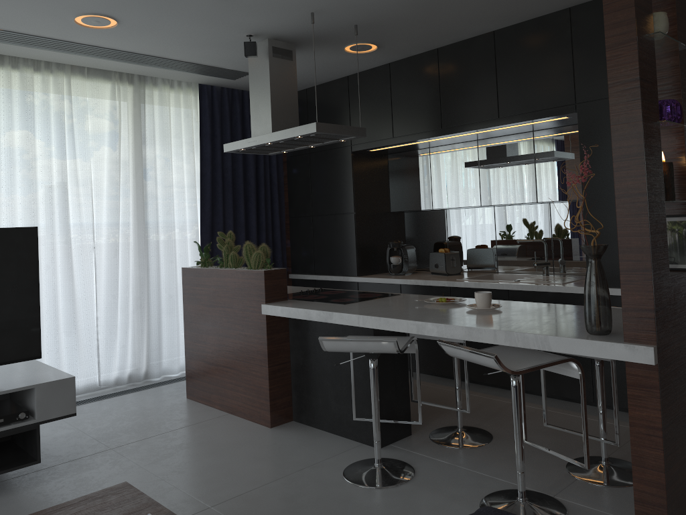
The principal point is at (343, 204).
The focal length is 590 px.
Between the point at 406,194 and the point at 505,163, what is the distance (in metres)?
1.04

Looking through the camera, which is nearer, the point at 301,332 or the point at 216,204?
the point at 301,332

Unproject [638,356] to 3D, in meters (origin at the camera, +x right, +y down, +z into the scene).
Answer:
(1.02, 0.52, 2.04)

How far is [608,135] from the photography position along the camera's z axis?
143 inches

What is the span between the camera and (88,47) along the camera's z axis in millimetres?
4149

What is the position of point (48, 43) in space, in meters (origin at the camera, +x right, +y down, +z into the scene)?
(-2.00, -1.09, 4.02)

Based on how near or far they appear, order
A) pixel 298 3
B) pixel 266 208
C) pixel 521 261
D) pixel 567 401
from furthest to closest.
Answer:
pixel 266 208 > pixel 521 261 > pixel 567 401 > pixel 298 3

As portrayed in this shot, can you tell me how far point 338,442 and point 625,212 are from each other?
2073 millimetres

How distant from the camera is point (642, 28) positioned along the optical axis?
2103 mm

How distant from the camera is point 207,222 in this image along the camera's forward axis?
532 cm

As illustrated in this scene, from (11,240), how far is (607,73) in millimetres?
2923

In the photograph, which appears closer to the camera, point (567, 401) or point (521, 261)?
point (567, 401)

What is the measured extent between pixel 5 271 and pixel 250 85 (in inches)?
80.3

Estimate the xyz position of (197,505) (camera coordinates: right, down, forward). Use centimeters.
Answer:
(-65, 135, 265)

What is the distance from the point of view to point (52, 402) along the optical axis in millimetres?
2988

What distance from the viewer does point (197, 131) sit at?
5352 mm

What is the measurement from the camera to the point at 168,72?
193 inches

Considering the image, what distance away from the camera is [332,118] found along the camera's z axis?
17.8 feet

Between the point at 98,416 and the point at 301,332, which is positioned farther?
the point at 98,416

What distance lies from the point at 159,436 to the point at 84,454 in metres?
0.42

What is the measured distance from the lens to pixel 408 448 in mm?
3194

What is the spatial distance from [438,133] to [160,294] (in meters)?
2.69

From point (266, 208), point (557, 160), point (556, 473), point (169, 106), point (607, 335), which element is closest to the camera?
point (607, 335)
